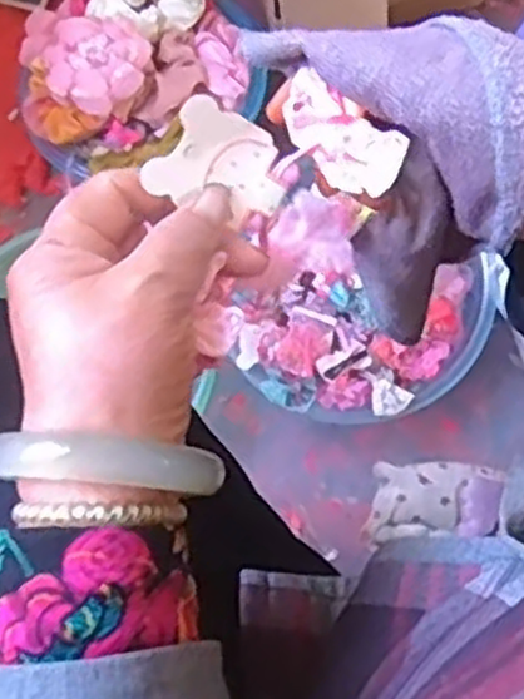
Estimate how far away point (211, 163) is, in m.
0.33
